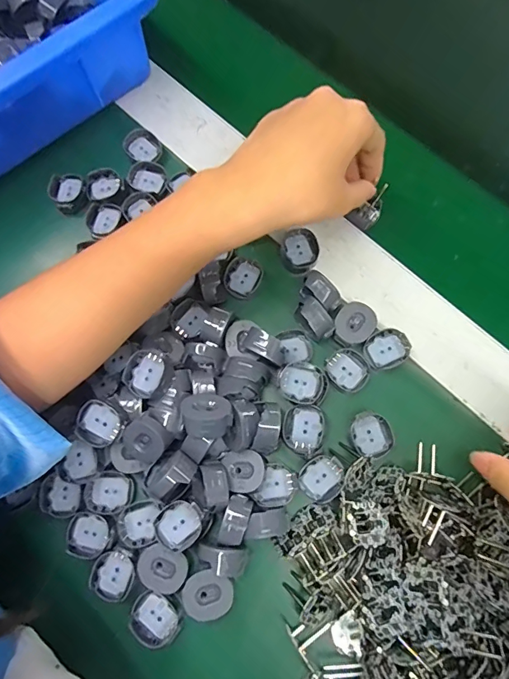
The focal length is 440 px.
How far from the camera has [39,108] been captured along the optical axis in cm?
30.4

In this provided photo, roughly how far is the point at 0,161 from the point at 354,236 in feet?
0.87

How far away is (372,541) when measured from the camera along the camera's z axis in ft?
0.79

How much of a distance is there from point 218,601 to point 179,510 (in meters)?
0.05

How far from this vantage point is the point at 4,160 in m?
0.32

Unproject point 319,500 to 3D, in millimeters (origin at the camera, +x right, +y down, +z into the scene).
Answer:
(39, 97, 264)

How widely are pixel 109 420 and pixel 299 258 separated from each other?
16.4cm

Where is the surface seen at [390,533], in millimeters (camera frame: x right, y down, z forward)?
(74, 106, 238)

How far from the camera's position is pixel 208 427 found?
243 millimetres

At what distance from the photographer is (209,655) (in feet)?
0.81

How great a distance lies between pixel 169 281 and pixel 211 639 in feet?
0.67

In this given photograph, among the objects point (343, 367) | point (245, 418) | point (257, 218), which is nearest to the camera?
point (257, 218)

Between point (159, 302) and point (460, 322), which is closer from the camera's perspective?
point (159, 302)

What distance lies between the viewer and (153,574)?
0.820ft

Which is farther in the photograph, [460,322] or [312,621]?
[460,322]

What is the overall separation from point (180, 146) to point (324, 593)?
318 millimetres

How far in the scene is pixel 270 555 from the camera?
0.858ft

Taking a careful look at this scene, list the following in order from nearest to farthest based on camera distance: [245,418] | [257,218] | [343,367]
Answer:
1. [257,218]
2. [245,418]
3. [343,367]

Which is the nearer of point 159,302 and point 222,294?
point 159,302

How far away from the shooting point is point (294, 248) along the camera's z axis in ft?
1.00

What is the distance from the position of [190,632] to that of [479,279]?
331 millimetres

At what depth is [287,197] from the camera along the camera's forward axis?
0.23 metres

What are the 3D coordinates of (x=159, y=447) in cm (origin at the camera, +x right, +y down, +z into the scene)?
(-5.4, 6.1, 24.8)
